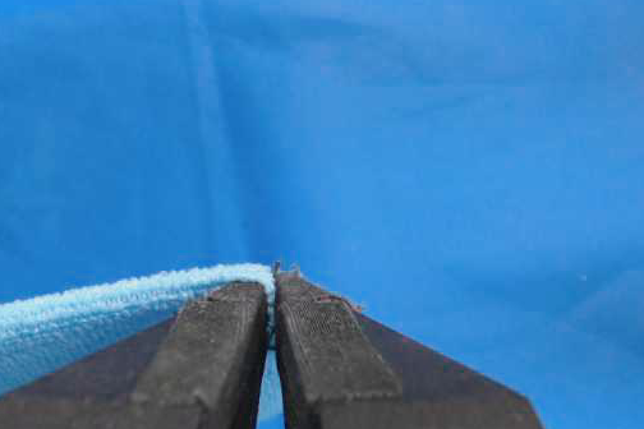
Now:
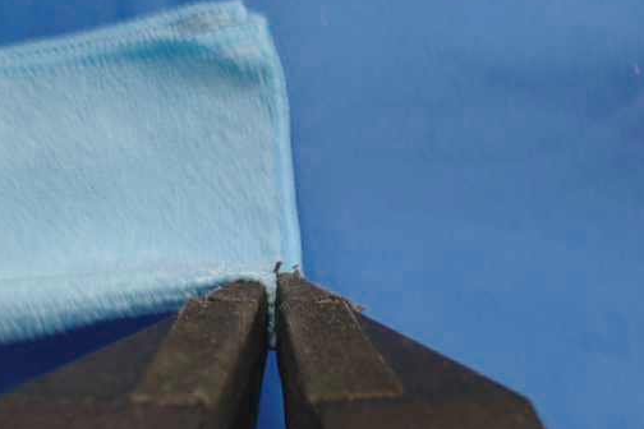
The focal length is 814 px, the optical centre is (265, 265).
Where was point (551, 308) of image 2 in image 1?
out of view
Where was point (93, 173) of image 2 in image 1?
hidden
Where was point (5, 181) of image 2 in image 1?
hidden
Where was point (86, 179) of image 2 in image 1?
hidden
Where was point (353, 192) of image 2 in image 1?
hidden
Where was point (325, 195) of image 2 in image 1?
hidden
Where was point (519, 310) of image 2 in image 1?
out of view
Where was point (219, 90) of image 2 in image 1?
hidden
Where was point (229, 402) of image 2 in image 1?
on the gripper
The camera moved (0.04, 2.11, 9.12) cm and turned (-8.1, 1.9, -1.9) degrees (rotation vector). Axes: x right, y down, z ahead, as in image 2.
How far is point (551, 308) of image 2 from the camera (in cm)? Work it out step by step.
Same point in image 1: out of view, so can't triangulate
Depth ≈ 19.7 cm
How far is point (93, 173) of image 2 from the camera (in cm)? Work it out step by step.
Same point in image 1: hidden, so can't triangulate
Depth ≈ 18.9 cm
